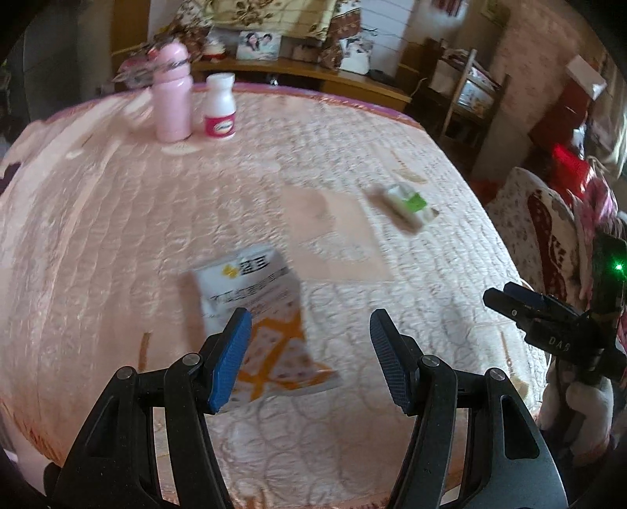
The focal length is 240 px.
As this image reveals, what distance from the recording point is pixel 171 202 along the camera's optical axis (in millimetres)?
242

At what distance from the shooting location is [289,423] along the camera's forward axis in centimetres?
14.2

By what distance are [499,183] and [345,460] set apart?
1.724 meters

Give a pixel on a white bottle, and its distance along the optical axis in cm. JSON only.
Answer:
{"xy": [220, 108], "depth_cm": 28.8}

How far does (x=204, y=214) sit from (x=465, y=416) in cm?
34.1

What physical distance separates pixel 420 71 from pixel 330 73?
2.355 feet

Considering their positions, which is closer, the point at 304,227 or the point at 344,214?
the point at 304,227

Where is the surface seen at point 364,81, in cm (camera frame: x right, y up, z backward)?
(32.4, 104.4, -114.0)

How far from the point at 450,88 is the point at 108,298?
1.663m

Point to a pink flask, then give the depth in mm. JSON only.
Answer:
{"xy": [173, 102], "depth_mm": 261}

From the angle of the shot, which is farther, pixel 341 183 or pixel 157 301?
pixel 341 183

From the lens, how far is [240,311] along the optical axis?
111 millimetres

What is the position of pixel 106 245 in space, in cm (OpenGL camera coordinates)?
(-21.8, 1.1, -18.9)

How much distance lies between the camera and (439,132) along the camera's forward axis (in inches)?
44.77

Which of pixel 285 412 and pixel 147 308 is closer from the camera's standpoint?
pixel 285 412

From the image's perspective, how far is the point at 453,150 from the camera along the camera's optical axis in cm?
119.2

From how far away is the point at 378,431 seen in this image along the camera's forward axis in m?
0.147

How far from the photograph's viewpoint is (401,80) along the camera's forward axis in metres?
1.276

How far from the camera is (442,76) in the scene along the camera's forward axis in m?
1.034
